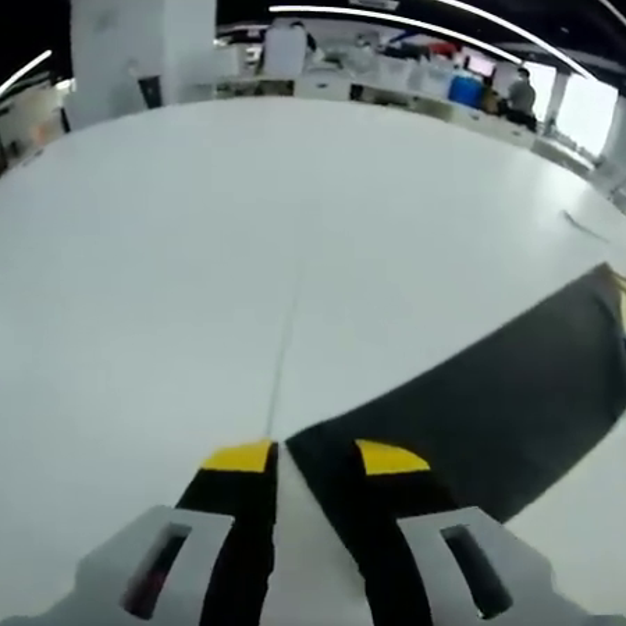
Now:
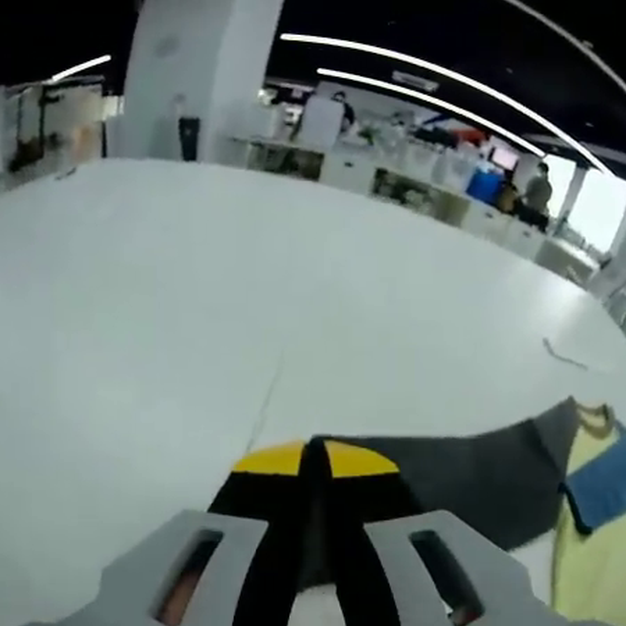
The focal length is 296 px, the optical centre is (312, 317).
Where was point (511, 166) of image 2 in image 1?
[489, 73]
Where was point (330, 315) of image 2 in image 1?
[343, 187]
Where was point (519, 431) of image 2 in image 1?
[570, 287]
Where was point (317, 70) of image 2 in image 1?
[269, 8]
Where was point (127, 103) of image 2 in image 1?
[79, 82]
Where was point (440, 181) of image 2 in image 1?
[418, 89]
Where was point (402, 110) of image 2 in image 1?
[366, 32]
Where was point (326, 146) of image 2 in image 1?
[294, 73]
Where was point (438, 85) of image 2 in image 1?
[399, 3]
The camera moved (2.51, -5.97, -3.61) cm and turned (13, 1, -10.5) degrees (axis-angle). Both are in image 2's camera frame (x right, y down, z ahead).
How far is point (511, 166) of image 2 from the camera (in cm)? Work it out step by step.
Match in image 1: (489, 73)
Lens distortion: too large to triangulate
Estimated depth: about 378.5 cm
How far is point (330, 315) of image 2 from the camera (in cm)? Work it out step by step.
Match in image 1: (343, 187)
Lens distortion: too large to triangulate
Estimated depth: about 35.6 cm
